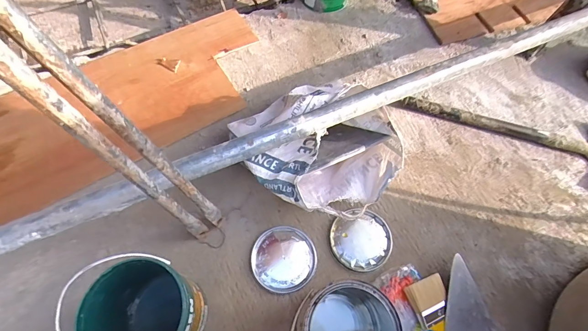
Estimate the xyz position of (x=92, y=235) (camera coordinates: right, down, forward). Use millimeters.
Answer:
(-466, 161, 762)

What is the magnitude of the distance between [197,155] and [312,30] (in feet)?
2.006

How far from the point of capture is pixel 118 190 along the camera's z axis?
0.595 m

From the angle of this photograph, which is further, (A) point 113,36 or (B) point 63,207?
(A) point 113,36

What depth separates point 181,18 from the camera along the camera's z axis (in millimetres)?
1219

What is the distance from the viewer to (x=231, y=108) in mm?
889

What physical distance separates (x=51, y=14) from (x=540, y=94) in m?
1.646

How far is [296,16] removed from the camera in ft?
3.481

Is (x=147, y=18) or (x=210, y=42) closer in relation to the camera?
(x=210, y=42)

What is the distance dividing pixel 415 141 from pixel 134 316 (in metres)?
0.799

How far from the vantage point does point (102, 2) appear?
4.119ft

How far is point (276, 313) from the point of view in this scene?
2.375ft

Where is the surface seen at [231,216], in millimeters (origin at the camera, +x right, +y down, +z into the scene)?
(-152, 125, 804)

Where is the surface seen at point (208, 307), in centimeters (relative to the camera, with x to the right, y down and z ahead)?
(-18.7, 31.1, 72.0)

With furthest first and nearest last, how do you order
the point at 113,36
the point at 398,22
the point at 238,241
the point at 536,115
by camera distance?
the point at 113,36 > the point at 398,22 > the point at 536,115 > the point at 238,241

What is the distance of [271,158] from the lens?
74.7cm

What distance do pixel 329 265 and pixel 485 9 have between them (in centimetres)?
88.7

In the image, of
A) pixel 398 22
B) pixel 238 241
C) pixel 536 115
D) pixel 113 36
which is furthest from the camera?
pixel 113 36

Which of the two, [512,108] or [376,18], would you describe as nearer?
[512,108]

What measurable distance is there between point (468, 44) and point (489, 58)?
316 mm

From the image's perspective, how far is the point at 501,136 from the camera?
0.894 m

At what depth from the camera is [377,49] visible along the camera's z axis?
1.003m

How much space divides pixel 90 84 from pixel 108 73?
739 millimetres
